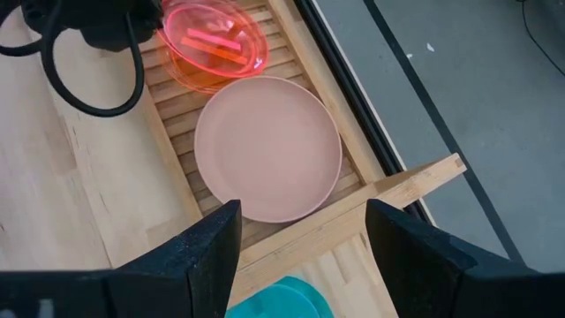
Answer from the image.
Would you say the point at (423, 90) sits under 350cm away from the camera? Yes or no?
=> yes
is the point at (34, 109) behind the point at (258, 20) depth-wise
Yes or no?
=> no
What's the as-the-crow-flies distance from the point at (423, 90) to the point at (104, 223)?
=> 177.4cm
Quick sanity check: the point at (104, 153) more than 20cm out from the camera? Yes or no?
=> yes
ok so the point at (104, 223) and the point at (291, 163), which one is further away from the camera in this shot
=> the point at (291, 163)
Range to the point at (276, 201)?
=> 38.6cm
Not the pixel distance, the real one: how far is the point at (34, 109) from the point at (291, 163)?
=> 33.6cm
